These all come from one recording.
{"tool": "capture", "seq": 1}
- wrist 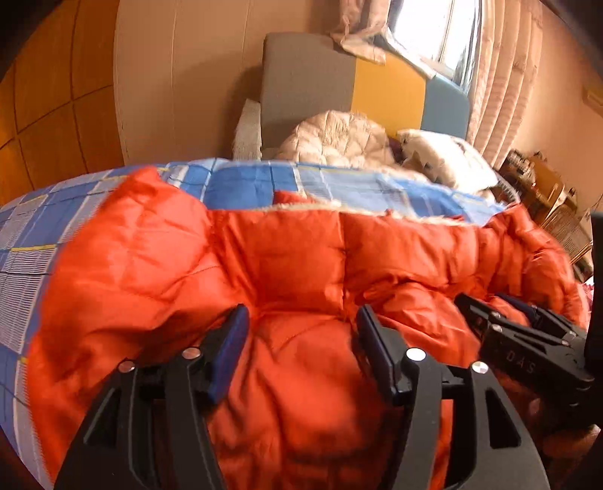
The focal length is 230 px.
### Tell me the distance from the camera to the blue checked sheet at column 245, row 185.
29.4 centimetres.

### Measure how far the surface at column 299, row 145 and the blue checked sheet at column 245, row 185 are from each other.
39.5 centimetres.

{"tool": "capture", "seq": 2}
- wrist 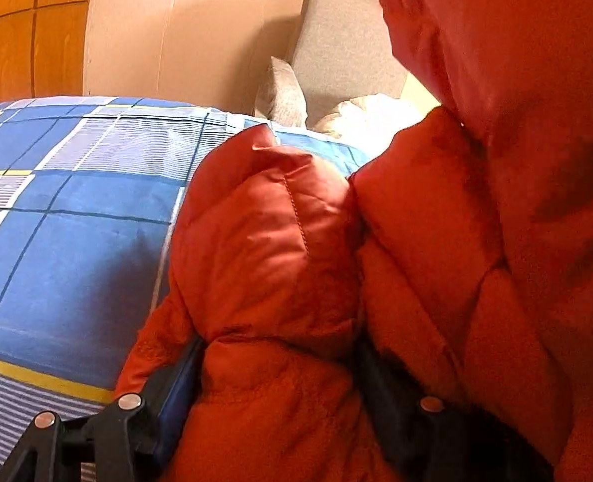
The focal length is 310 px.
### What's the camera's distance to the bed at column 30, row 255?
12.5 centimetres.

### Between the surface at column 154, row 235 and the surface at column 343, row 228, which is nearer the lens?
The surface at column 343, row 228.

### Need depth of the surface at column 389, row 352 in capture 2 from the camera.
9.0 centimetres.

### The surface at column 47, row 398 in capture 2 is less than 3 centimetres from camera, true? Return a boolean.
False

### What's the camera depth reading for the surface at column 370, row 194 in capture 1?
33.2 centimetres.

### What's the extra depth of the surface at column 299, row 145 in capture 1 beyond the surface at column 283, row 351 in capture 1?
52.1 centimetres.

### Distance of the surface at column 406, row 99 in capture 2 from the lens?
94.5 centimetres.

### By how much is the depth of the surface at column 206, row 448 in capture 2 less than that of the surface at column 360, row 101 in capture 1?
74.0 centimetres.

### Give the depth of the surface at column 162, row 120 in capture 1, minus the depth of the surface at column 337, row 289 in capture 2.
87.1 centimetres.

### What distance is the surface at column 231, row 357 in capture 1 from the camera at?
8.1 centimetres.

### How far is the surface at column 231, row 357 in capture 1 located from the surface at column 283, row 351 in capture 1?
2.5 centimetres.

